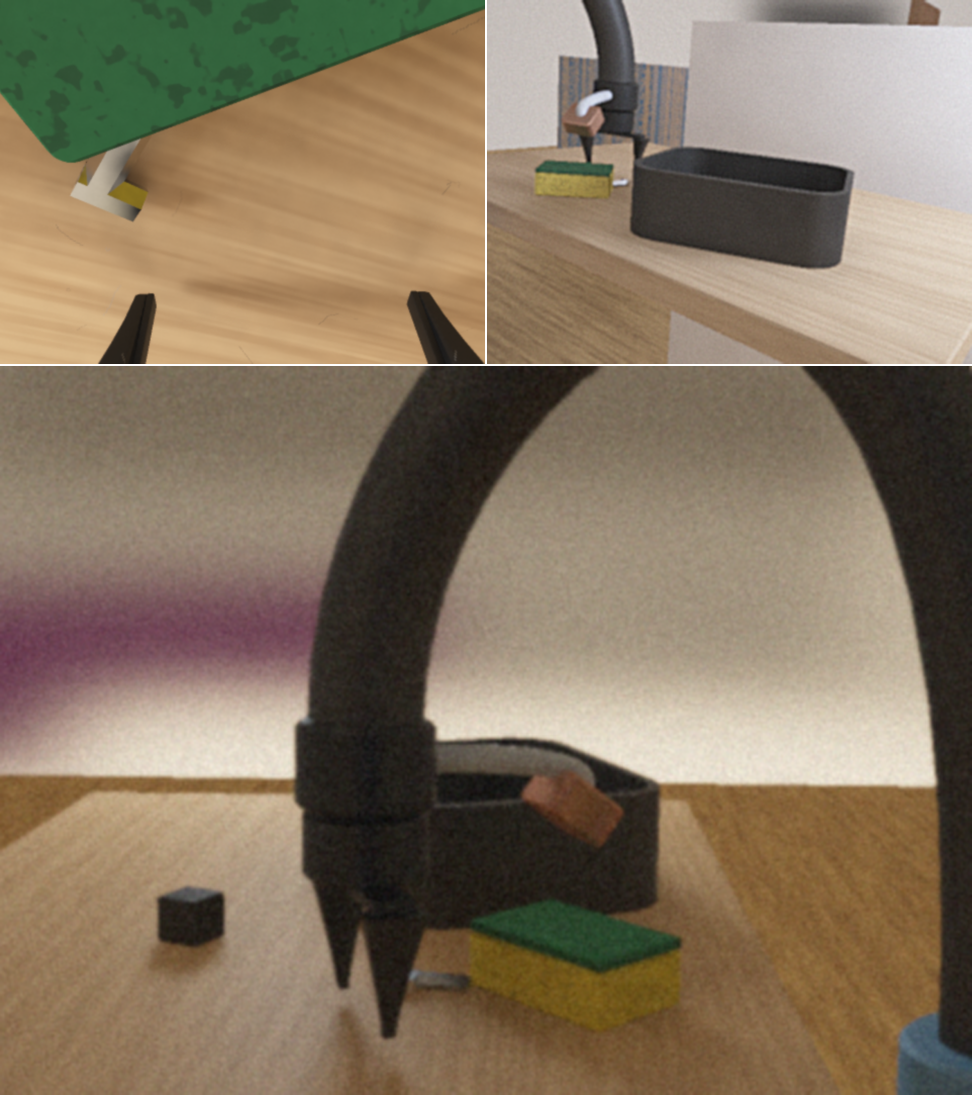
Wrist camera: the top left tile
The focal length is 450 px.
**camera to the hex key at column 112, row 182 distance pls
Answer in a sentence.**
The hex key at column 112, row 182 sits 10.3 centimeters from the camera.

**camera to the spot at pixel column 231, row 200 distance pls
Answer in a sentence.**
The spot at pixel column 231, row 200 sits 11.8 centimeters from the camera.

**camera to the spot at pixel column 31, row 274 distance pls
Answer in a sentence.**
The spot at pixel column 31, row 274 sits 13.3 centimeters from the camera.

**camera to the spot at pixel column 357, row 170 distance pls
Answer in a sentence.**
The spot at pixel column 357, row 170 sits 11.3 centimeters from the camera.

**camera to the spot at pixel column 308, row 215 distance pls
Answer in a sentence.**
The spot at pixel column 308, row 215 sits 12.2 centimeters from the camera.

